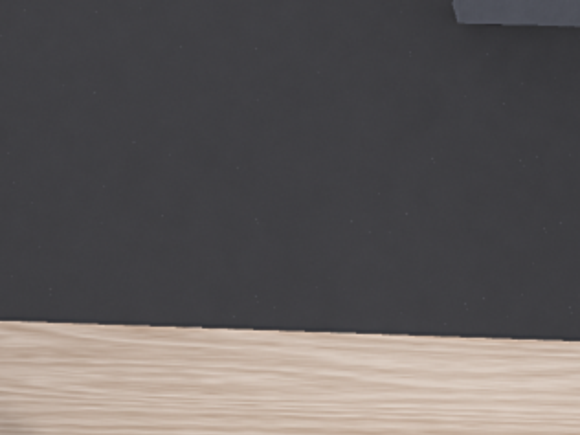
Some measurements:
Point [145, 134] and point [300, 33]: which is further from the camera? point [300, 33]
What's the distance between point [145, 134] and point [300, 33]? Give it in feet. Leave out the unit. 2.0
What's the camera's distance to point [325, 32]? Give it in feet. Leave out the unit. 7.2
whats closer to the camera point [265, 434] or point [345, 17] point [265, 434]
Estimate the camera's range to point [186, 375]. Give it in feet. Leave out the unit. 1.9
